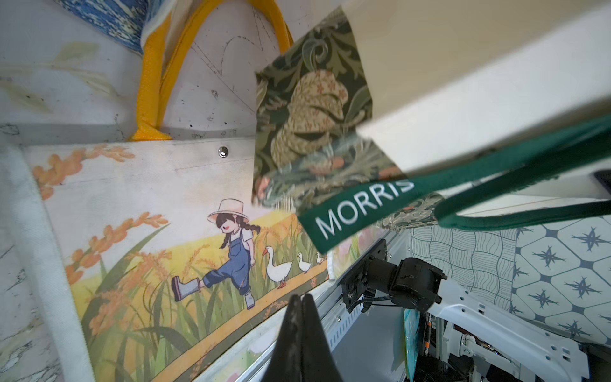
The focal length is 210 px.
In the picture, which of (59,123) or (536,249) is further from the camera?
(536,249)

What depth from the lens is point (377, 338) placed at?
0.588 meters

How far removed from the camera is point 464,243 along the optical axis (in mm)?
636

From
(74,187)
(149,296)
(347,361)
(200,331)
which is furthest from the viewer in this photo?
(347,361)

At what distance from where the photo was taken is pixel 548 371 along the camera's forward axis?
315 mm

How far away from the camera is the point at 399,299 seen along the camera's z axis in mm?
424

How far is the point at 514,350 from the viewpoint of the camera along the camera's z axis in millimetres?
338

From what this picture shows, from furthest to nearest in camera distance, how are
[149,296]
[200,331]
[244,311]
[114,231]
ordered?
[244,311]
[200,331]
[149,296]
[114,231]

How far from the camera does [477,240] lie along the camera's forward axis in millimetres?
611

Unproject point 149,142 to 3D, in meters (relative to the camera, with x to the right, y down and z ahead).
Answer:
(-0.131, -0.035, 0.184)

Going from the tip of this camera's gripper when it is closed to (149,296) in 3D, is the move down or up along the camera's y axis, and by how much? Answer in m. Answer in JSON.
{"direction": "down", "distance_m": 0.046}

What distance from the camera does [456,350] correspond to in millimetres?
1108

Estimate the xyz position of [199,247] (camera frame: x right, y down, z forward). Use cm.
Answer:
(-11.0, 6.3, 23.2)

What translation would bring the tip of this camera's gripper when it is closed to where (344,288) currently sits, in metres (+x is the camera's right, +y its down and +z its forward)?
(0.091, 0.152, 0.354)

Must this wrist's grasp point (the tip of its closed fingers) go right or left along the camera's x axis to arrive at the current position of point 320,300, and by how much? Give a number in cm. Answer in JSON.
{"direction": "right", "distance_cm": 3.6}

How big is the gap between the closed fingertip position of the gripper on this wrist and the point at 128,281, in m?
0.176

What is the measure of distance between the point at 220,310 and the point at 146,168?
16.9 cm

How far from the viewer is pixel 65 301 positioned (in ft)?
0.504

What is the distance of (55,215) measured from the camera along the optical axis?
0.150 meters

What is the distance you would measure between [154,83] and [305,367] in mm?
216

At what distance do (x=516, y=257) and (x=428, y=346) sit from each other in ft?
1.563

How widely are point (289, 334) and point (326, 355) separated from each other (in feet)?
0.046

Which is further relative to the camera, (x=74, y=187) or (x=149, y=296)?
(x=149, y=296)

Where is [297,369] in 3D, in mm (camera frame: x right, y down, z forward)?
(-1, 48, 60)

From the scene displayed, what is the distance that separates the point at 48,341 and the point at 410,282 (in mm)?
474

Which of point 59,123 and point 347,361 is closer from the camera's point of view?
point 59,123

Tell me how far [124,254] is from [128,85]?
0.138 m
